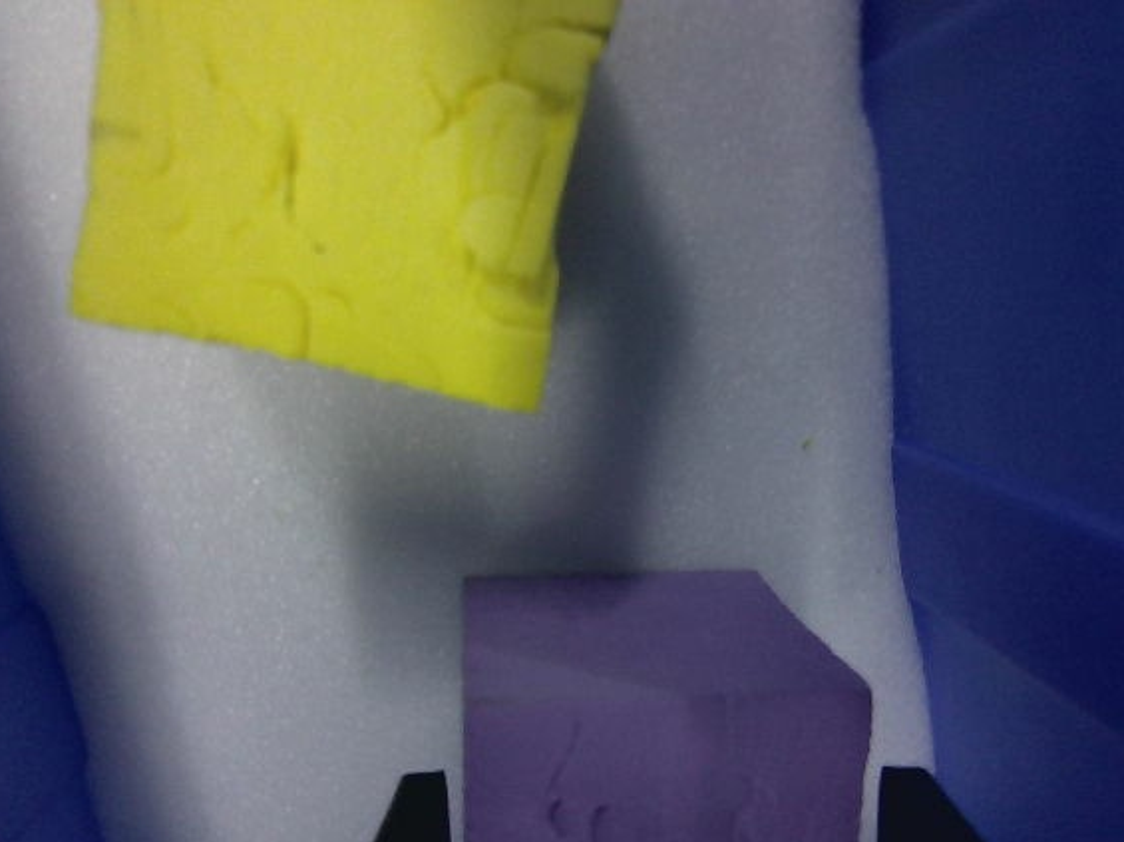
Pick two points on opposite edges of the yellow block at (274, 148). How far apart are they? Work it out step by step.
Real span ~ 5.3 cm
Edges: (93, 113), (557, 204)
Apparent span = sqrt((557 - 93)**2 + (204 - 113)**2) = 473 px
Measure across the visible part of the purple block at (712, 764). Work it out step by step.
Real span ~ 5.7 cm
Edges: (464, 764), (866, 764)
Apparent span = 866 - 464 = 402 px
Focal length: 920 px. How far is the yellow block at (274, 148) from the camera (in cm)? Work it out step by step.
Depth = focal length * real span / apparent span = 920 * 5.3 / 473 = 10.3 cm
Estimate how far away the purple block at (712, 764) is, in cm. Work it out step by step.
Depth = focal length * real span / apparent span = 920 * 5.7 / 402 = 13.0 cm
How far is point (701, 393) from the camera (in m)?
0.177
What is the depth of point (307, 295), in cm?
10.8
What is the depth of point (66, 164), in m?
0.157
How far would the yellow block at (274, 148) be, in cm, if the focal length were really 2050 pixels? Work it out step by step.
Depth = focal length * real span / apparent span = 2050 * 5.3 / 473 = 23.0 cm
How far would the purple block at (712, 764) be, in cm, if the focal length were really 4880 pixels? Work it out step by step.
Depth = focal length * real span / apparent span = 4880 * 5.7 / 402 = 69.2 cm
